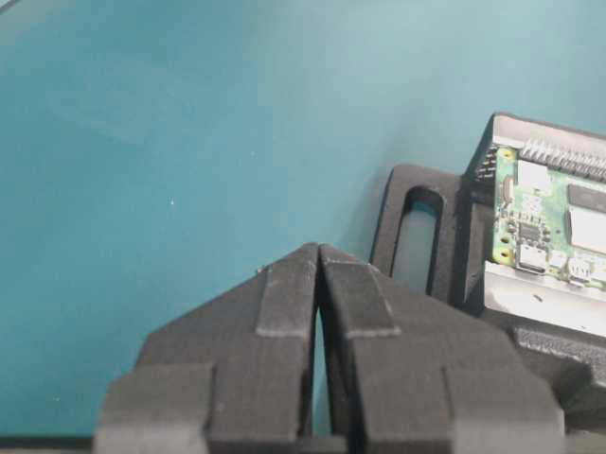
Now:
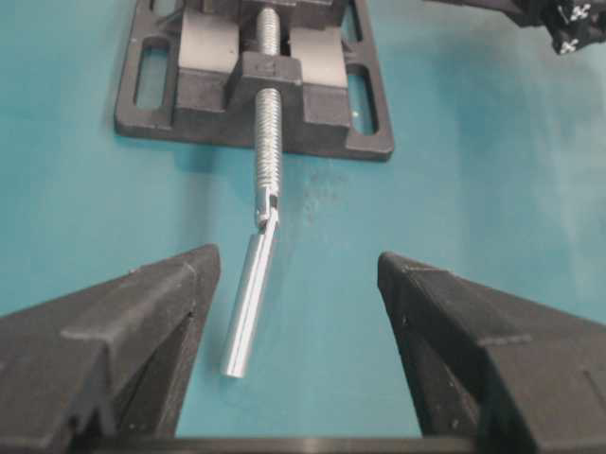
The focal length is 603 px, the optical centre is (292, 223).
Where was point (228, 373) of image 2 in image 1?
out of view
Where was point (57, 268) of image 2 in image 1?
out of view
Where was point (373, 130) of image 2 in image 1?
out of view
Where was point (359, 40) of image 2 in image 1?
out of view
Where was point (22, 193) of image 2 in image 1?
out of view
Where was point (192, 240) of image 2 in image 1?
out of view
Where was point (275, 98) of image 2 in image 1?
out of view
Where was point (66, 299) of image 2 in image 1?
on the gripper
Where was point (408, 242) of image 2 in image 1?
out of view
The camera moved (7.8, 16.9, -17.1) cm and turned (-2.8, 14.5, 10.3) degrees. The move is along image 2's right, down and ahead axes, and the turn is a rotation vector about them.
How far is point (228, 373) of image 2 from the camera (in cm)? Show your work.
Match in image 1: out of view, so can't triangulate
Estimated depth ≈ 25.2 cm
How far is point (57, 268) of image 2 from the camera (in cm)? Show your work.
Match in image 1: out of view, so can't triangulate
Estimated depth ≈ 28.4 cm
